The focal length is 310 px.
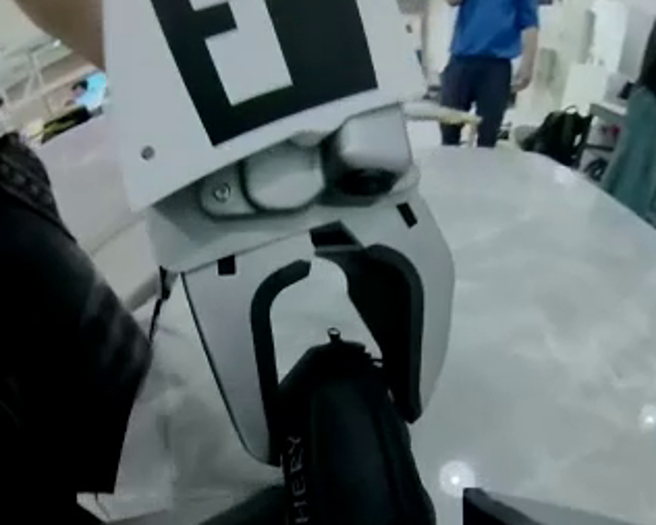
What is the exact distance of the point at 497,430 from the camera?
156mm

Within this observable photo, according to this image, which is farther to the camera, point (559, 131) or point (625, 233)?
point (559, 131)

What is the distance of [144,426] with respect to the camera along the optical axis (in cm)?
19.2

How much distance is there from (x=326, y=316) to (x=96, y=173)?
54.47 inches

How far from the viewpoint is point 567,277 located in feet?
0.879

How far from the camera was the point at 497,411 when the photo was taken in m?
0.167

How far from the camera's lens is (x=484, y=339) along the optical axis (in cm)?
21.7

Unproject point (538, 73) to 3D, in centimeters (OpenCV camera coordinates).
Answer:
(202.6, -205.2, 268.4)

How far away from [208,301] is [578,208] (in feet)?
1.665

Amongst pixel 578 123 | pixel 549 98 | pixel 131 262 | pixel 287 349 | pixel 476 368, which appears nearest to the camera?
pixel 476 368

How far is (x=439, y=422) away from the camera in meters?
0.168

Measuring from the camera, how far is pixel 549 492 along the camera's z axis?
11.8cm

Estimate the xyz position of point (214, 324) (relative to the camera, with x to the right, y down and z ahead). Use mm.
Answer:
(-46, 24, 122)

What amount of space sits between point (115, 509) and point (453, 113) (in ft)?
4.348

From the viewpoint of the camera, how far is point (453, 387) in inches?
7.36

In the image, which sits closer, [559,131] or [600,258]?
[600,258]

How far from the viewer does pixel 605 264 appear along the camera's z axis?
282 mm

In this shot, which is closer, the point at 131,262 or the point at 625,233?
the point at 625,233

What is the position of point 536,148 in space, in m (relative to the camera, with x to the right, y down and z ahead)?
(1.325, -0.818, 1.814)

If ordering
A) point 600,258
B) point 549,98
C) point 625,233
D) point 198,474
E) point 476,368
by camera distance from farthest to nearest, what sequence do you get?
point 549,98 > point 625,233 > point 600,258 > point 476,368 > point 198,474

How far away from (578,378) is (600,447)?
55mm

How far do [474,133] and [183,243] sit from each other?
1254mm

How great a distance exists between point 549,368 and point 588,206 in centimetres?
36.5
